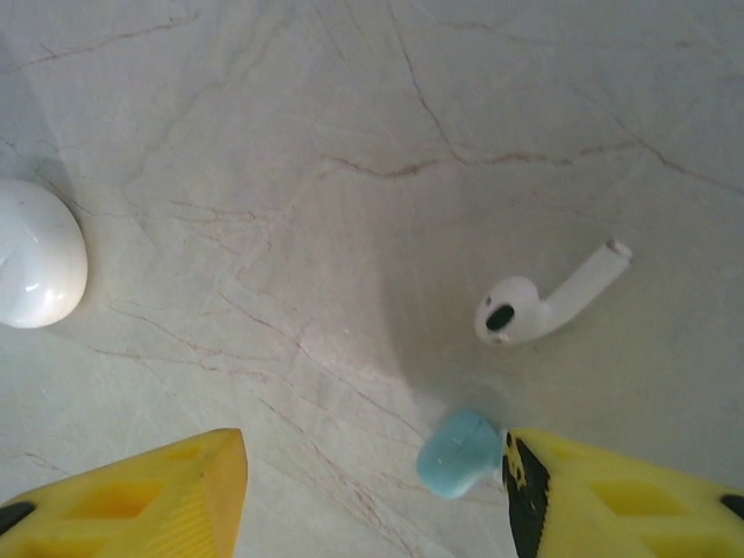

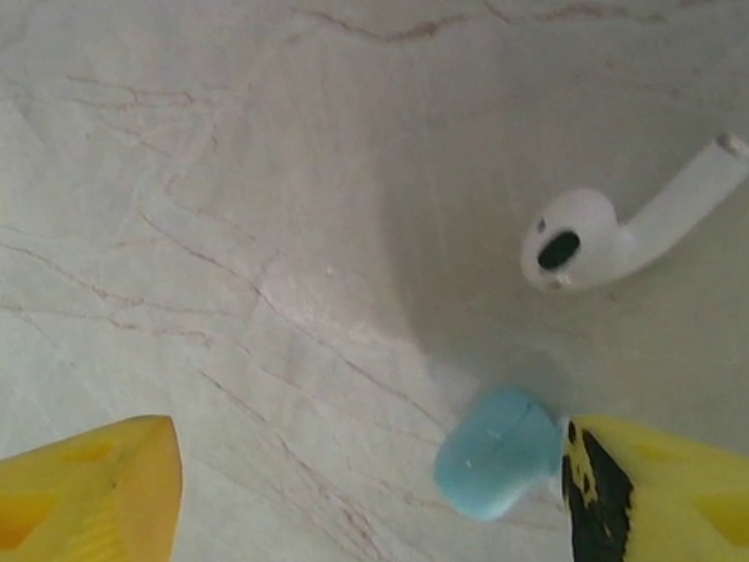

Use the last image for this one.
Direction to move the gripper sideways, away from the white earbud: left.
